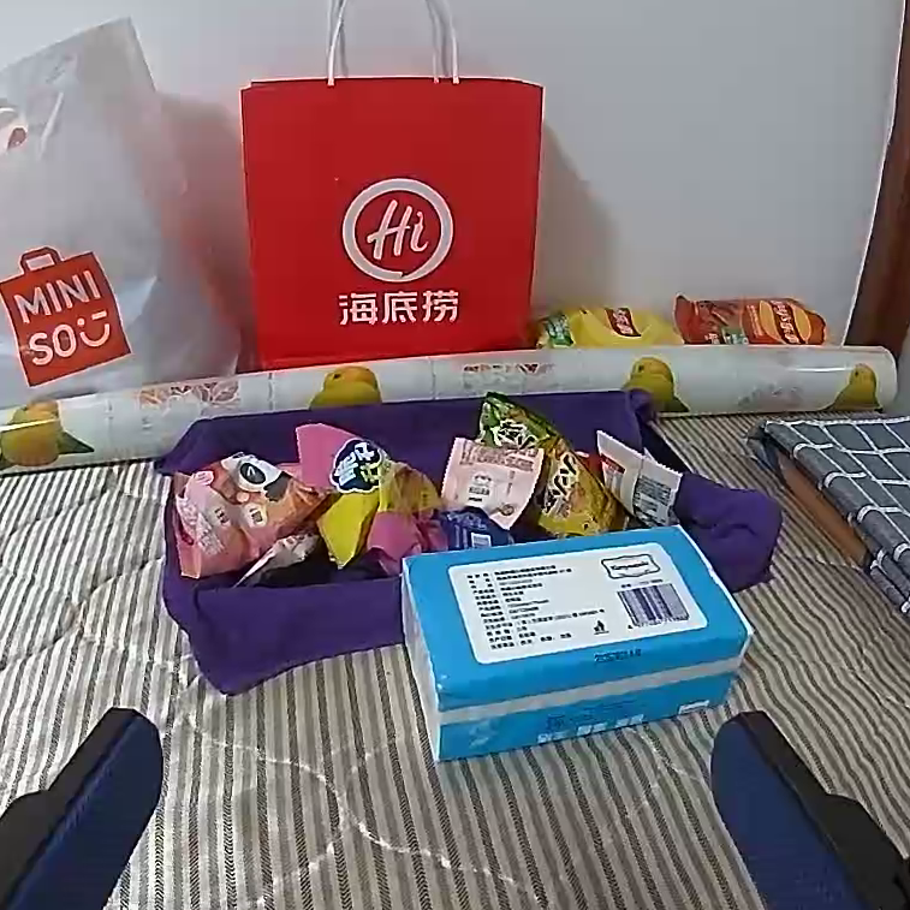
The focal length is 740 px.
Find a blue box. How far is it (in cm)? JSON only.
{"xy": [533, 643], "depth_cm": 32.0}
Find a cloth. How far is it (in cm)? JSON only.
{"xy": [245, 632], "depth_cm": 36.9}
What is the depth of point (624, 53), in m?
0.569
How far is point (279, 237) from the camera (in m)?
0.523
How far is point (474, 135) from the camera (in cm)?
49.9
